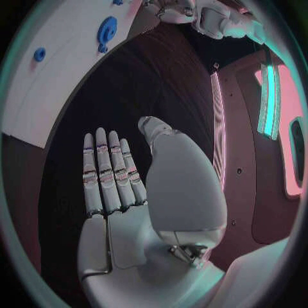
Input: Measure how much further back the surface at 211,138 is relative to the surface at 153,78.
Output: 54.8 centimetres
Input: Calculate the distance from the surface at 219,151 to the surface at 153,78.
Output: 140.1 centimetres
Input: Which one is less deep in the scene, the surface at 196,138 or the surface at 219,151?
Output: the surface at 196,138
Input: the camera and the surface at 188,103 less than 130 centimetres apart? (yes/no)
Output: yes
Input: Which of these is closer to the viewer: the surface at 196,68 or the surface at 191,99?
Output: the surface at 191,99
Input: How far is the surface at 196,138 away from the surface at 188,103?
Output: 38.6 centimetres
